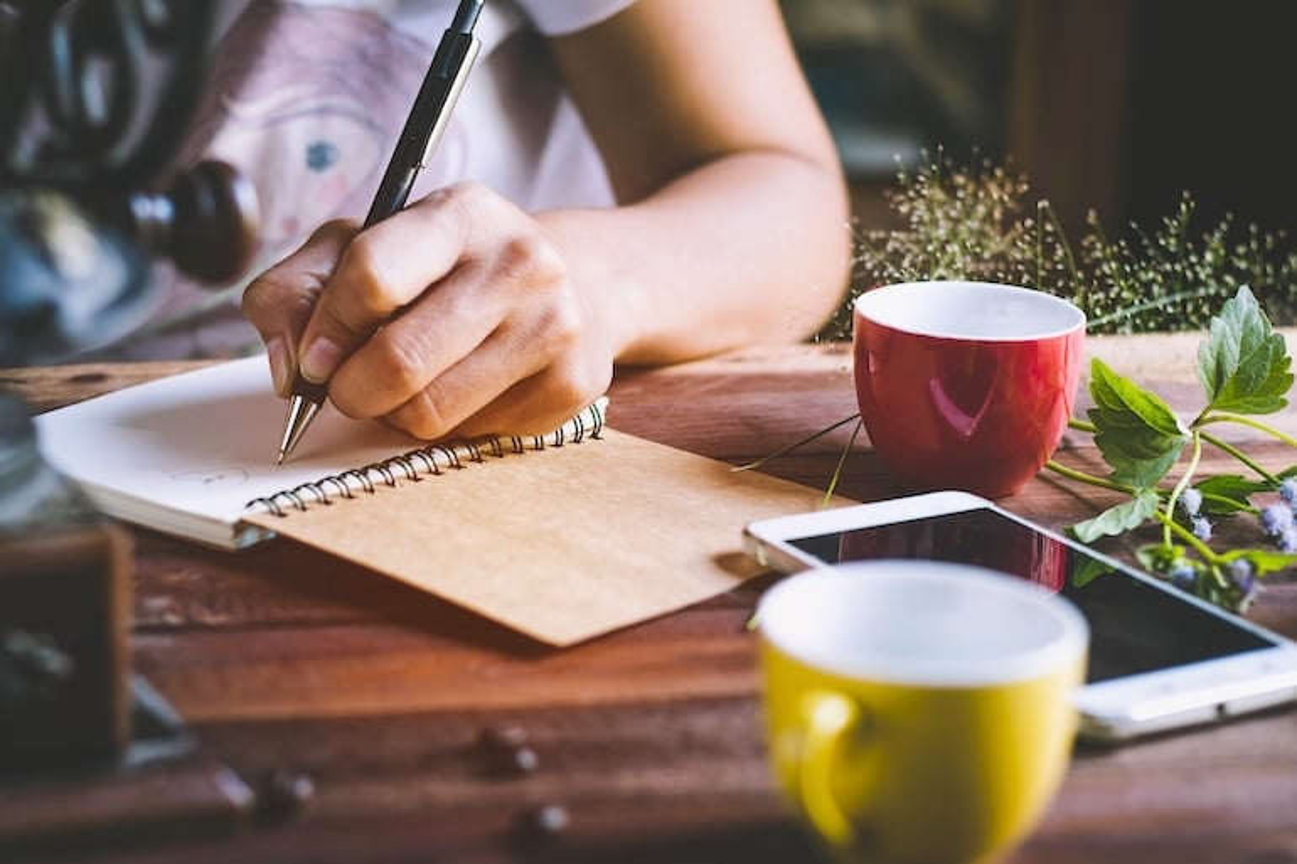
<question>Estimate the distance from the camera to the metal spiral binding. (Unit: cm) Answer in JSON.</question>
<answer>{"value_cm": 60.2}</answer>
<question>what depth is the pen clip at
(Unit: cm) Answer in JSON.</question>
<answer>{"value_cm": 63.3}</answer>
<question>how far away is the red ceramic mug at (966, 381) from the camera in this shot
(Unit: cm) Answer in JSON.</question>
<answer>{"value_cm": 58.7}</answer>
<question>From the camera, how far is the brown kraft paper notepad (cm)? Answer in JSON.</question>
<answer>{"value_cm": 57.7}</answer>
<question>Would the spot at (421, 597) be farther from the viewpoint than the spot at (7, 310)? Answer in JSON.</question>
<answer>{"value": true}</answer>
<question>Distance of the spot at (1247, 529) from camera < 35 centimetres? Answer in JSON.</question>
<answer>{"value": false}</answer>
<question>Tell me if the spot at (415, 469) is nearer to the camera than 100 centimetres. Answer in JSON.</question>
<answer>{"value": true}</answer>
